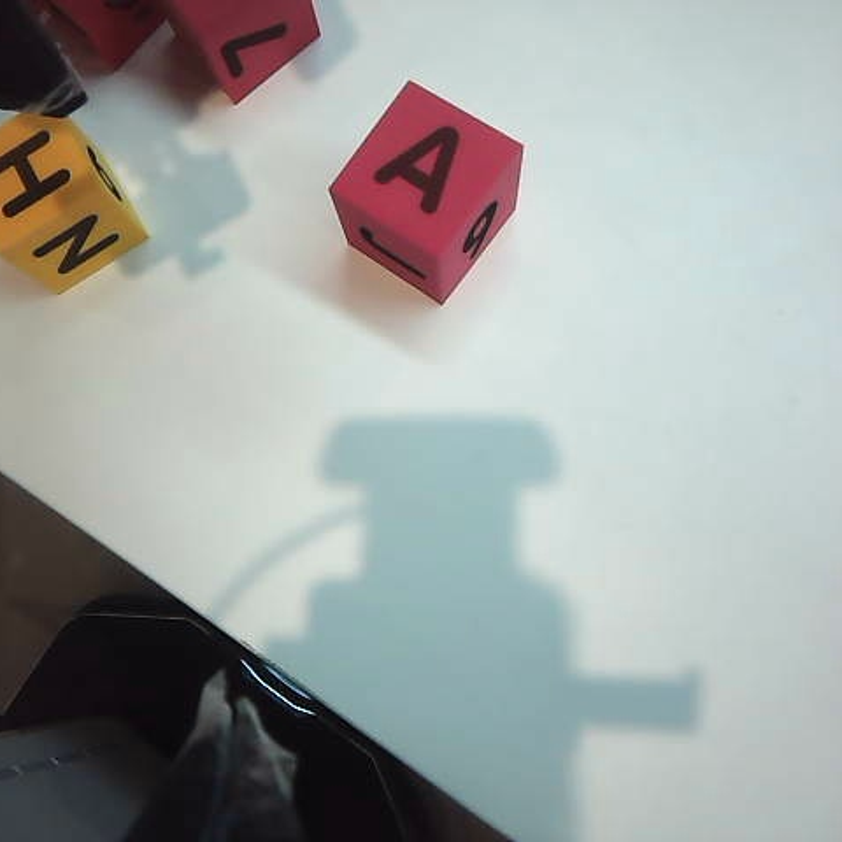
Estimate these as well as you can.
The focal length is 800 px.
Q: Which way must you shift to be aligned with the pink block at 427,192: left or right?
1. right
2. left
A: 1
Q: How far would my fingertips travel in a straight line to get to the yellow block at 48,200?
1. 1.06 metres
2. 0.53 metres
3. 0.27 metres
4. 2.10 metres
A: 3
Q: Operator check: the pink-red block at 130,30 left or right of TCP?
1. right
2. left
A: 2
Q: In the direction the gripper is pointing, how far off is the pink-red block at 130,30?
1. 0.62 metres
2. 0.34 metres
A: 2
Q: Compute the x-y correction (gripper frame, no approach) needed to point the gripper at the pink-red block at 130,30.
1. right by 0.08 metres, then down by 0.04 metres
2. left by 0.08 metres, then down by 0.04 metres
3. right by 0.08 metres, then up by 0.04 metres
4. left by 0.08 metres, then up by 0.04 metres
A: 4
